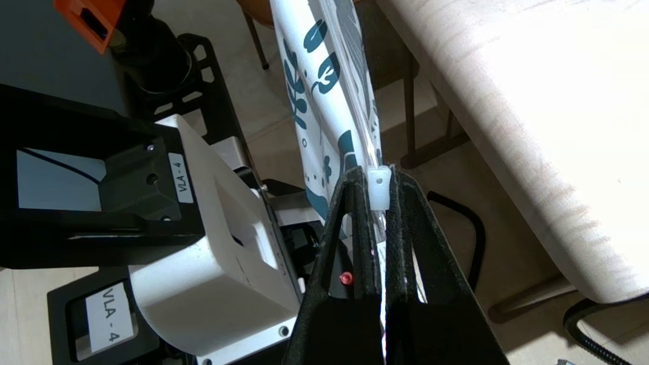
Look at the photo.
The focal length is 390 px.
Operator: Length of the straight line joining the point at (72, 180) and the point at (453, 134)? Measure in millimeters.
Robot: 1074 millimeters.
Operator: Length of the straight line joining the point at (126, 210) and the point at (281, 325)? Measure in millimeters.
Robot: 255 millimeters.
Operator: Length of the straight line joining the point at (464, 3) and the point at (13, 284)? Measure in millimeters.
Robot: 1563 millimeters.
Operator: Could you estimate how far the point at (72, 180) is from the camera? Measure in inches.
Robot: 43.6 inches.
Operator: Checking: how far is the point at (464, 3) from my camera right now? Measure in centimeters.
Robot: 33.8 centimeters.
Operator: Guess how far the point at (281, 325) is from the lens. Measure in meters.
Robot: 0.449 meters.
